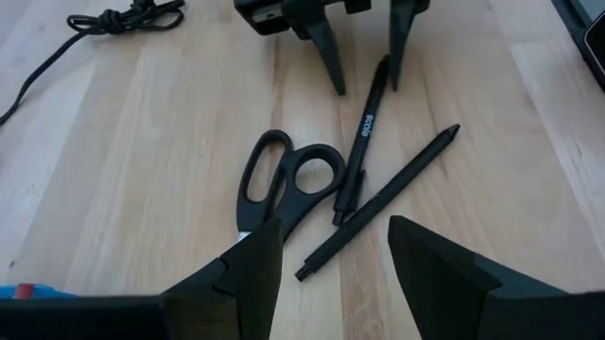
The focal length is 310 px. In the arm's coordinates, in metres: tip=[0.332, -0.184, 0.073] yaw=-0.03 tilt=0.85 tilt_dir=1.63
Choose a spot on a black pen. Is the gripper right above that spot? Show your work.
Black pen: at (350, 229)
Spot straight below the gripper: (337, 270)
Gap right in the image ~ 0.009 m
Gap up in the image ~ 0.023 m
Image right, in the arm's axes = (cos(yaw), sin(yaw)) = (cos(-0.03), sin(-0.03)) = (1.000, -0.030)
Image up, in the arm's axes = (-sin(yaw), cos(yaw)) = (0.030, 1.000)
Move = gap right * image right + gap up * image up = 0.009 * (1.000, -0.030) + 0.023 * (0.030, 1.000) = (0.010, 0.023) m
Goal = tip + move = (0.332, -0.184) + (0.010, 0.023) = (0.342, -0.161) m
Length of the move = sqrt(0.010**2 + 0.023**2) = 0.025 m
Lined up (within 0.02 m)? 0.025 >= 0.02, so no
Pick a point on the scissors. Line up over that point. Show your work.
Scissors: at (297, 203)
Spot straight below the gripper: (337, 270)
Gap right in the image ~ -0.023 m
Gap up in the image ~ 0.041 m
Image right, in the arm's axes = (cos(yaw), sin(yaw)) = (cos(-0.03), sin(-0.03)) = (1.000, -0.030)
Image up, in the arm's axes = (-sin(yaw), cos(yaw)) = (0.030, 1.000)
Move = gap right * image right + gap up * image up = -0.023 * (1.000, -0.030) + 0.041 * (0.030, 1.000) = (-0.022, 0.042) m
Goal = tip + move = (0.332, -0.184) + (-0.022, 0.042) = (0.310, -0.142) m
Length of the move = sqrt((-0.022)**2 + 0.042**2) = 0.047 m
Lined up to begin with (within 0.02 m)? 0.047 >= 0.02, so no
